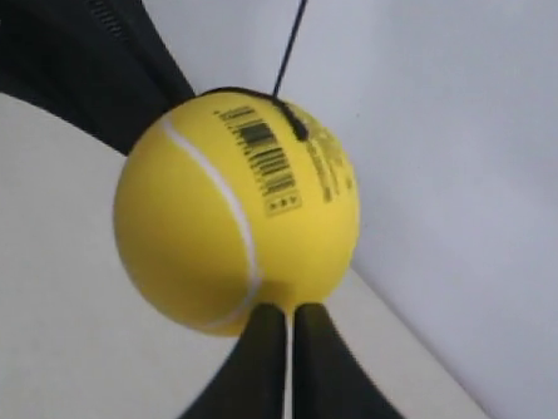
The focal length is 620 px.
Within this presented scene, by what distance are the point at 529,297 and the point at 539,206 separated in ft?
0.172

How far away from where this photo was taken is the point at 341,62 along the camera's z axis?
0.430 m

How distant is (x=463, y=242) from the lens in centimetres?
37.2

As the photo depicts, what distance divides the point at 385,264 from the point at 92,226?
19.8 cm

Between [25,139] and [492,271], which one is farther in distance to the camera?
[25,139]

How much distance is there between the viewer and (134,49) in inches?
5.95

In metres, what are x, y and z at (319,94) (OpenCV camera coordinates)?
(0.030, -0.085, 0.453)

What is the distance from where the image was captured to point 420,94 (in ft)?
1.245

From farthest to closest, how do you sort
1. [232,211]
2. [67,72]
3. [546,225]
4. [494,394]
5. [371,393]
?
[494,394]
[546,225]
[67,72]
[232,211]
[371,393]

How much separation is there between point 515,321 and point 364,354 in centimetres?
9.0

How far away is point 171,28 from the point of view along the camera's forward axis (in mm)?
605

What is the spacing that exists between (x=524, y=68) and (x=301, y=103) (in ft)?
0.611

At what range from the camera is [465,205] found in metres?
0.365

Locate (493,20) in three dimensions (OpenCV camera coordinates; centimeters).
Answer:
(11.8, -10.4, 33.3)

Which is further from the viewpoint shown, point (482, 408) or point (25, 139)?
point (25, 139)

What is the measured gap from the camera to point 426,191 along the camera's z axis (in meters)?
0.388

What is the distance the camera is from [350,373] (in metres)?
0.090

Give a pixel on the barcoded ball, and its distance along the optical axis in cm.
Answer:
[236,212], 11.2 cm
